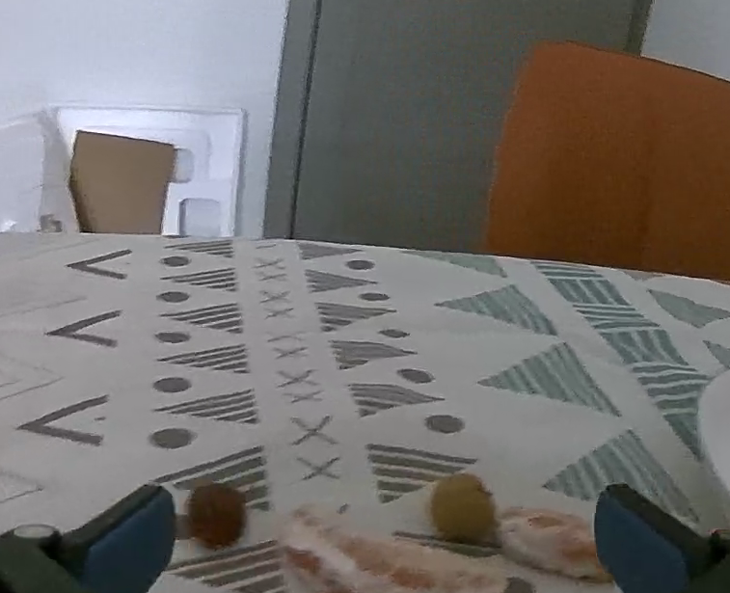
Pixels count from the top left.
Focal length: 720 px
point 459,414 depth (from camera) (inches) = 13.5
point 480,262 depth estimate (inches) = 20.6
range to point 531,582 (inches) = 10.2
point 221,354 distance from lens (inches) = 14.5
depth reading for point 108,452 (inches) = 11.3
distance point 480,262 to point 531,582 (inches) = 11.8
